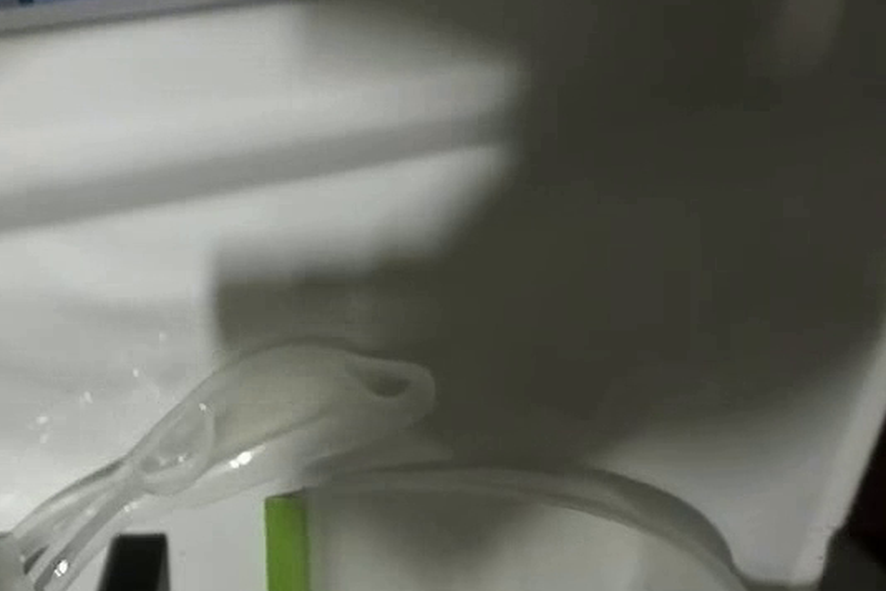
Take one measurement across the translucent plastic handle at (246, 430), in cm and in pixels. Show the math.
Real size ~ 12.4 cm
Edges: (19, 543), (389, 360)
Size in the image = sqrt((389 - 19)**2 + (543 - 360)**2) = 413 px
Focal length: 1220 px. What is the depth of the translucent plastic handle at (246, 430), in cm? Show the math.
Depth = focal length * real size / size in the image = 1220 * 12.4 / 413 = 36.6 cm
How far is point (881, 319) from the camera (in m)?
0.47
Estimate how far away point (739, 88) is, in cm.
38.1
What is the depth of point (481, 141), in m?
0.36
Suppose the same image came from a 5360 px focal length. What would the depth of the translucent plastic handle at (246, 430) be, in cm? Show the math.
Depth = focal length * real size / size in the image = 5360 * 12.4 / 413 = 160.9 cm
